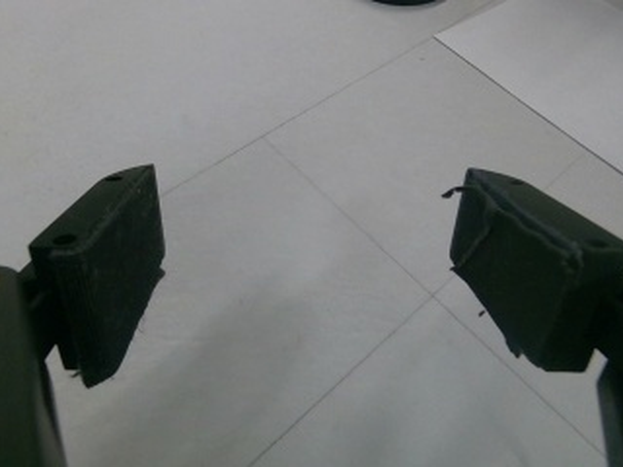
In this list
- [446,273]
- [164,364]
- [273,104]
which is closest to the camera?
[164,364]

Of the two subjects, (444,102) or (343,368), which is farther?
(444,102)

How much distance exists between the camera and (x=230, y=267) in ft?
0.476

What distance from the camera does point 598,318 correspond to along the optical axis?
0.072 metres

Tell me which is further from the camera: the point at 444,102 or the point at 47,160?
the point at 444,102

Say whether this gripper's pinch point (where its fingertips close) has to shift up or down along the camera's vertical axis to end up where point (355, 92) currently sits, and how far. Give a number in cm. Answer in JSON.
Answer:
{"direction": "up", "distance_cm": 6.0}

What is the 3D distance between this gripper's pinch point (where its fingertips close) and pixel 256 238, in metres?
0.048

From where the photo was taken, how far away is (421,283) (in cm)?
14.9

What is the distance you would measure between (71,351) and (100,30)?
192 millimetres

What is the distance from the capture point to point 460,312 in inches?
5.68

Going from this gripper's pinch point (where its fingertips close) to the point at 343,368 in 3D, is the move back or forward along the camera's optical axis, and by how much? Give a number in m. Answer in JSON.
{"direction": "forward", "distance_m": 0.023}

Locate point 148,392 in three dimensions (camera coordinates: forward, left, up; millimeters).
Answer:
(122, 48, -47)

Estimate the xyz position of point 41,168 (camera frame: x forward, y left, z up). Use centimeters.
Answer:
(15.9, 10.7, 2.6)

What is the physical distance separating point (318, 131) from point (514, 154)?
3.27 inches

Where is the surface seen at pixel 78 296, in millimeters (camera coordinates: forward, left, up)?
(68, 39, -11)

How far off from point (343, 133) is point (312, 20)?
81mm

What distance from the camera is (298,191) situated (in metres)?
0.164

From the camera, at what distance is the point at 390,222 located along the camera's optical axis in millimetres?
161

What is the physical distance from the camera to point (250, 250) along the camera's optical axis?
0.149 meters

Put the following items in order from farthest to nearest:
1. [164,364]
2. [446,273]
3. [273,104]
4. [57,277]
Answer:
[273,104], [446,273], [164,364], [57,277]

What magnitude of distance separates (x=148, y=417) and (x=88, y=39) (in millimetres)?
182

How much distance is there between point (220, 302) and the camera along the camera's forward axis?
13.8 cm

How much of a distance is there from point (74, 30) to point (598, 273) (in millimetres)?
239

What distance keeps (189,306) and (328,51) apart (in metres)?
0.144

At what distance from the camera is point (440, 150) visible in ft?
0.596

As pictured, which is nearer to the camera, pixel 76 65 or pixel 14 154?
pixel 14 154

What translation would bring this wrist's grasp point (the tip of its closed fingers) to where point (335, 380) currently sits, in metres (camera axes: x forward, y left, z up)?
(0.021, -0.010, -0.049)
